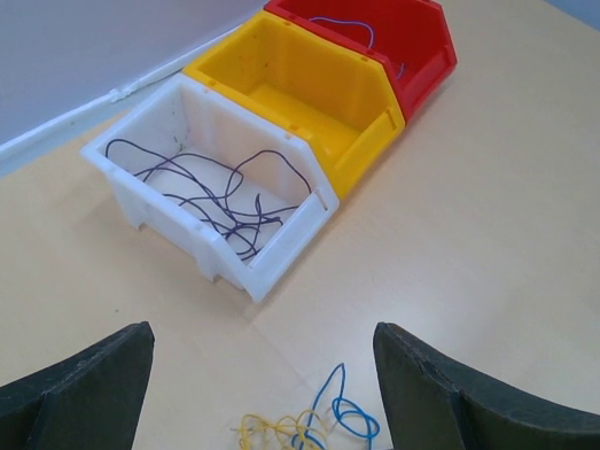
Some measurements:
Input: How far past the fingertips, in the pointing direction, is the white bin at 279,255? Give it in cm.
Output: 16.4 centimetres.
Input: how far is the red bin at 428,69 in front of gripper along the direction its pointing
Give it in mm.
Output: 377 millimetres.
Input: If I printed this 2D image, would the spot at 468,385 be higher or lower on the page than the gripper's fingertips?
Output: Lower.
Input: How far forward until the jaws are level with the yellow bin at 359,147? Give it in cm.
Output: 27.1 centimetres.
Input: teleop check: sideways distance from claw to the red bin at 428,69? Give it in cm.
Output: Right: 16.1 centimetres.
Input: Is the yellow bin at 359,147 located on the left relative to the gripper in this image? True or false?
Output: False.
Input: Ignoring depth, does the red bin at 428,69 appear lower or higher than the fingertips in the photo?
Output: Higher.
